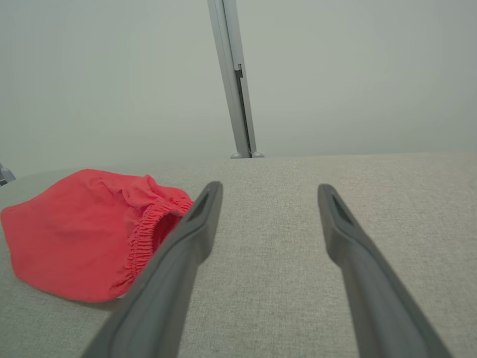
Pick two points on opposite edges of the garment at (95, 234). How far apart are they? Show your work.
Real size ≈ 19.6 cm
Edge pixels: (16, 275), (182, 190)
Apparent size = √((182 - 16)² + (275 - 190)²) = 186 px
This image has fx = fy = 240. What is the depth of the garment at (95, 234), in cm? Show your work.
Depth = focal length · real size / apparent size = 240 · 19.6 / 186 = 25.3 cm
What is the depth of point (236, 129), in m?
0.729
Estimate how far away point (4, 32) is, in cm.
64.6
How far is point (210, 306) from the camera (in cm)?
20.7
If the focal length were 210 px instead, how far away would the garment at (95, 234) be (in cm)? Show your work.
Depth = focal length · real size / apparent size = 210 · 19.6 / 186 = 22.1 cm
